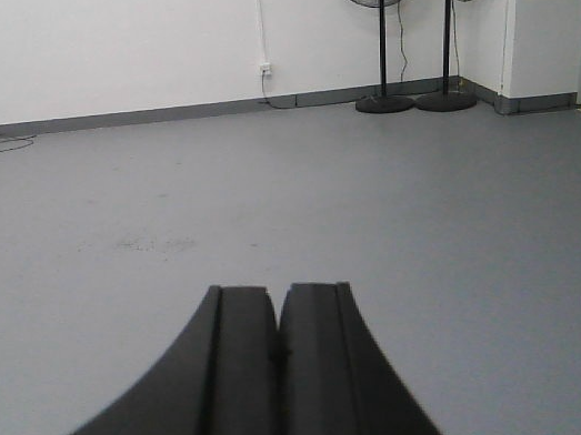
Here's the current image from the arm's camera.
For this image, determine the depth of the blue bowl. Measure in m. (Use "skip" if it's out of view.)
skip
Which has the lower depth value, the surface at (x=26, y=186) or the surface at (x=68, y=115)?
surface at (x=26, y=186)
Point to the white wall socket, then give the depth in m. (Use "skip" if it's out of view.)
(x=266, y=69), 3.65 m
